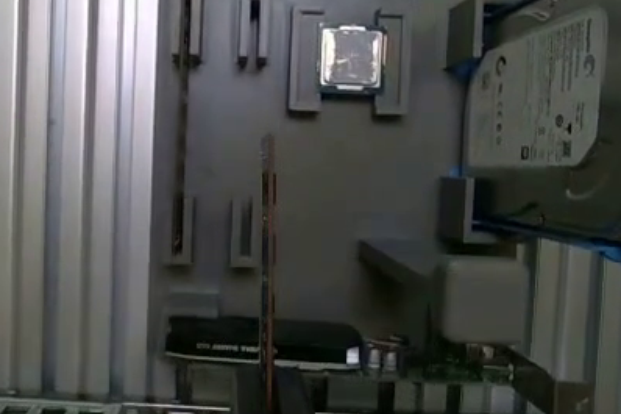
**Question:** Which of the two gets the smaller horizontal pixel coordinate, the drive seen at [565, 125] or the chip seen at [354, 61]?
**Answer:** the chip

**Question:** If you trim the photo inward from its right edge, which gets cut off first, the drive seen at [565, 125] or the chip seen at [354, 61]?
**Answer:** the drive

